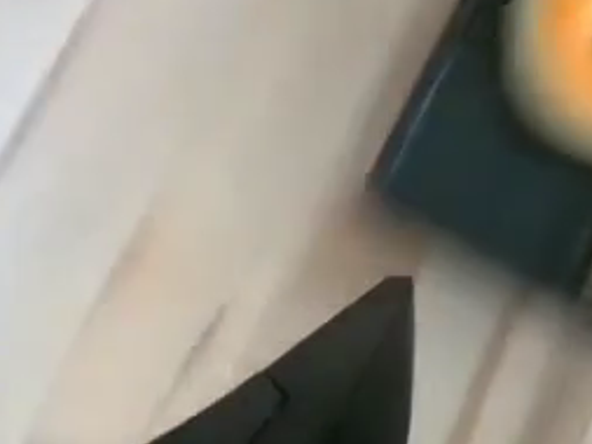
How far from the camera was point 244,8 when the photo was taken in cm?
25.6

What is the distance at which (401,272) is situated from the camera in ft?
0.862

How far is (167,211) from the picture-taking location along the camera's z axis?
24.9cm

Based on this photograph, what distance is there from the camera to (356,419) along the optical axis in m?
0.071

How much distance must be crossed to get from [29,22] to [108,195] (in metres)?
0.056

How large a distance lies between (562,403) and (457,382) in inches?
1.73

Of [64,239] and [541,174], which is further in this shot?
[541,174]

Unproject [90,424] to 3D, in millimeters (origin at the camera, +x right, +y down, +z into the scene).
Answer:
(-58, 59, 243)

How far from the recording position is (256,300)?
0.253m

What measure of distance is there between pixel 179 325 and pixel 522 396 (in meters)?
0.122

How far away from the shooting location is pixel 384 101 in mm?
264

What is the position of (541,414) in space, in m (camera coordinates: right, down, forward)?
(0.090, 0.071, 0.270)

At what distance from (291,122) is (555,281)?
112mm

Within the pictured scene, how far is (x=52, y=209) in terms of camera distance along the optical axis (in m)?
0.244

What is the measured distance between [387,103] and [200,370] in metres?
0.106

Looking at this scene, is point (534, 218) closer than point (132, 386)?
No

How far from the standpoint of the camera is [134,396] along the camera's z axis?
246 millimetres

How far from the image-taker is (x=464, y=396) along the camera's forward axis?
265 millimetres

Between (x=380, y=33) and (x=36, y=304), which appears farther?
(x=380, y=33)

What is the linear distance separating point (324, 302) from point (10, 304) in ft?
0.298

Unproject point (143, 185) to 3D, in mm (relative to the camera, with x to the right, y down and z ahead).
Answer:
(-45, -12, 248)
